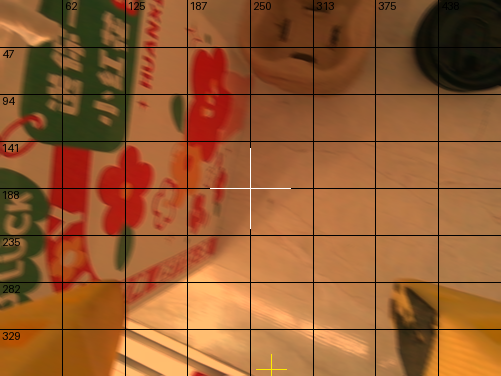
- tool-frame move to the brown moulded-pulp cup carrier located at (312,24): right: 5.3 centimeters, then up: 5.3 centimeters, then forward: 26.9 centimeters
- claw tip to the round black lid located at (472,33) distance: 31.8 centimeters
